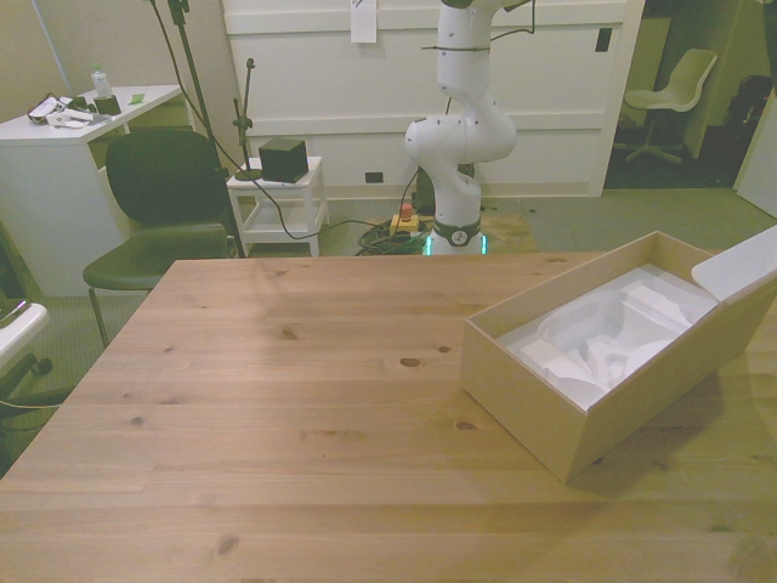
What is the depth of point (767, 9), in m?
0.43
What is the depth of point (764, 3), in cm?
43.6
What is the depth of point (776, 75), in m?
0.44
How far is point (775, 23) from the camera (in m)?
0.43
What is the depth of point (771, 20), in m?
0.43
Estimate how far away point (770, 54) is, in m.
0.44
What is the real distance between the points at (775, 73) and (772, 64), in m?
0.008
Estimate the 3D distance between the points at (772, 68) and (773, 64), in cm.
0.3
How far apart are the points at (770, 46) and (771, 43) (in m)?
0.003
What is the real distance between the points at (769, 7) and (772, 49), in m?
0.04
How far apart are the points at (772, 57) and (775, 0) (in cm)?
4.8
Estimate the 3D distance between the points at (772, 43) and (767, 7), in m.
0.03
